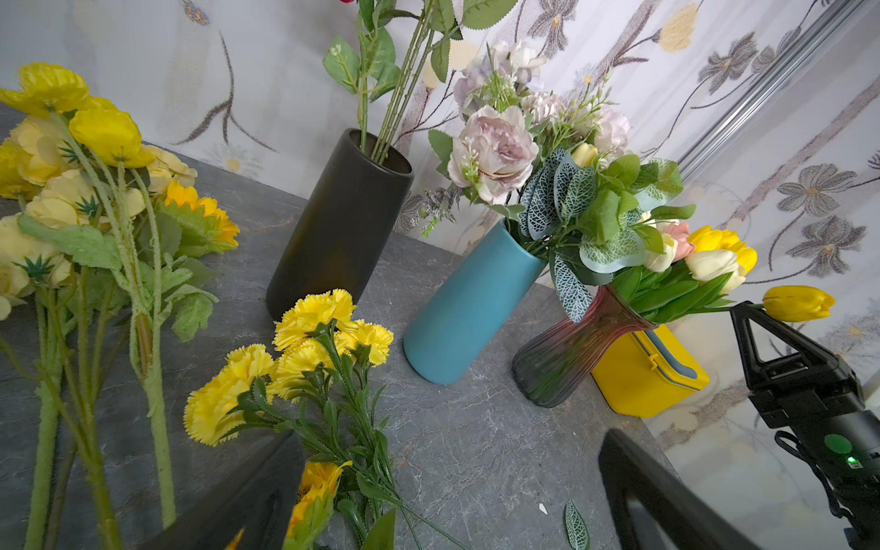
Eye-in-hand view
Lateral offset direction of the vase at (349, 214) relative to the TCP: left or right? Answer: Should be left.
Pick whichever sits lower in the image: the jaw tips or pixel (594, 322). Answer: In the image, the jaw tips appear lower than pixel (594, 322).
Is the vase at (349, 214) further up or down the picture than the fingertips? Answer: The vase at (349, 214) is further up in the picture.
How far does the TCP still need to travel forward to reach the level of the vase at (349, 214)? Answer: 202 millimeters along the approach axis.
